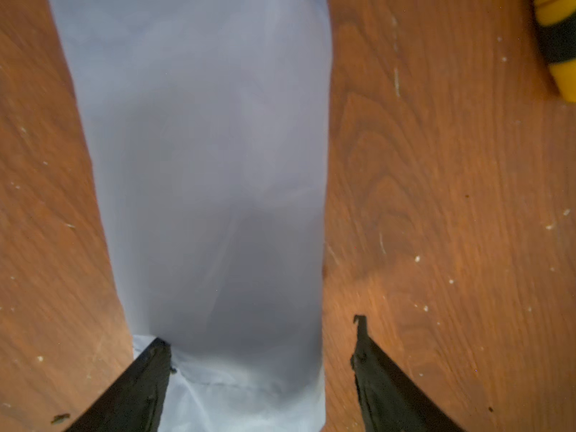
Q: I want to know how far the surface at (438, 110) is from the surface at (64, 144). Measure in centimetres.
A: 15.1 cm
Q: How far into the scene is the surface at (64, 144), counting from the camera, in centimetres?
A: 8.4 cm
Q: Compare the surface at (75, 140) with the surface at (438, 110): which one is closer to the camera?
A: the surface at (75, 140)
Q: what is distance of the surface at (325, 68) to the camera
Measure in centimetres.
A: 9.5 cm
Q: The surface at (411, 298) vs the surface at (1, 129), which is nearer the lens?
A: the surface at (1, 129)
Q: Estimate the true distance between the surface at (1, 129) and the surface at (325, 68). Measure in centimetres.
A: 12.3 cm
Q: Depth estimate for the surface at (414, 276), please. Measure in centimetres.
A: 12.9 cm
